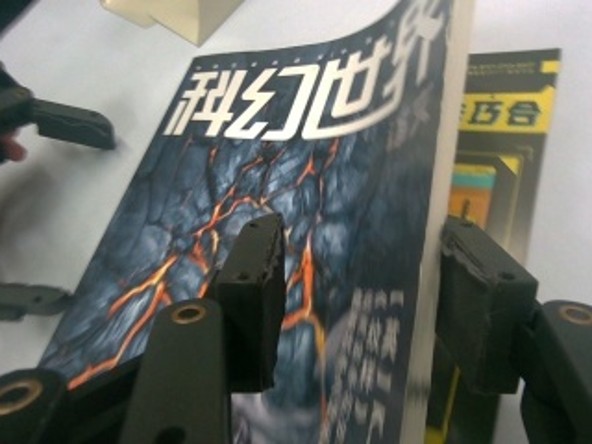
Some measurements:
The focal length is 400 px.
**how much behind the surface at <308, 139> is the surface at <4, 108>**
It's 55 mm deeper.

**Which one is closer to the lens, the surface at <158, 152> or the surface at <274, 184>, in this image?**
The surface at <274, 184>.

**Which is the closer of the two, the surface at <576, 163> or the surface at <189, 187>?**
The surface at <576, 163> is closer.

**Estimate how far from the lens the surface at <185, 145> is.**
About 216 mm.

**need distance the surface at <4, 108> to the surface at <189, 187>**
Somewhere around 120 mm.

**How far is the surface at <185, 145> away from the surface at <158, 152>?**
About 20 mm, straight-line.

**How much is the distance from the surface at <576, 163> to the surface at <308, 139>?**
~100 mm

